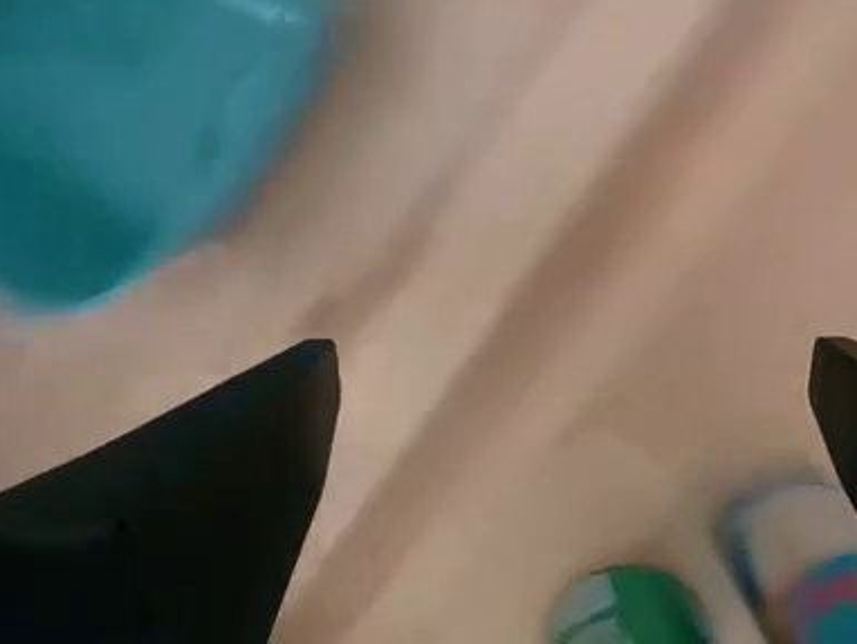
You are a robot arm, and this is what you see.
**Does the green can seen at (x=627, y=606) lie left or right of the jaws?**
right

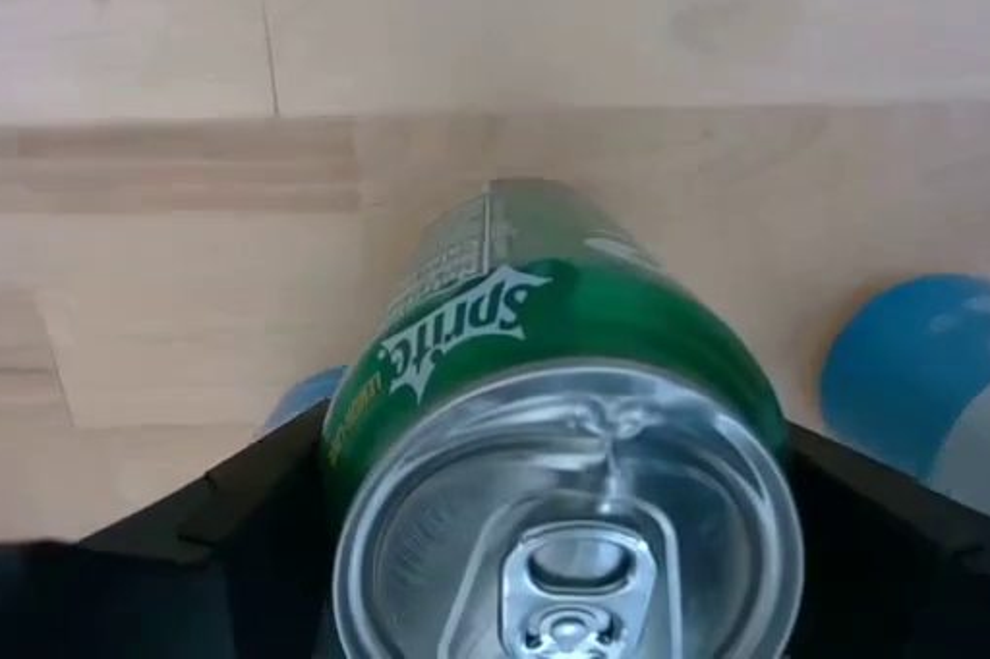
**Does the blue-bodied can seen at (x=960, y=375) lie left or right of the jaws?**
right

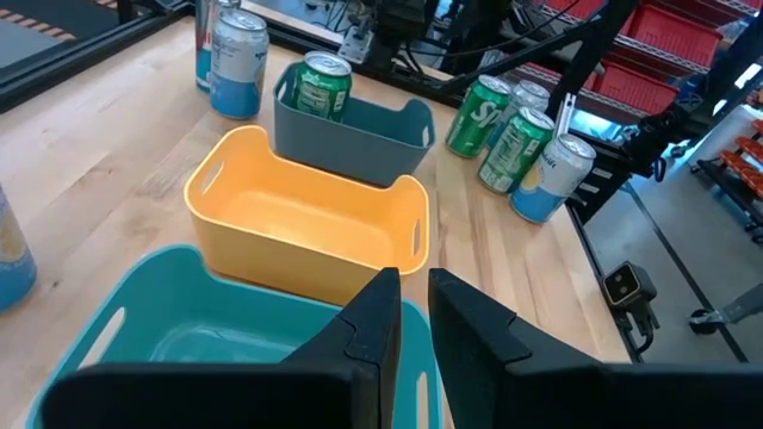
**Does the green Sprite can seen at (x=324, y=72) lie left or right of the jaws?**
left

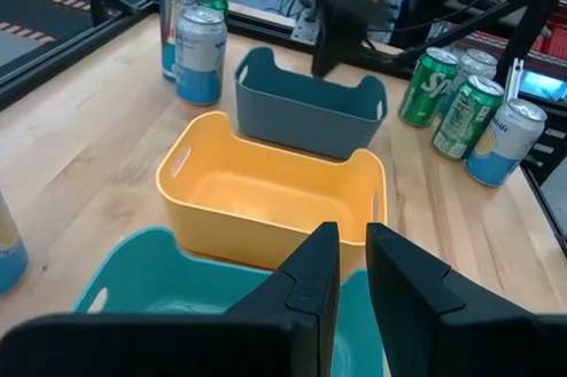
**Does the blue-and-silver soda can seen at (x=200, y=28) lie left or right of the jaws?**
left

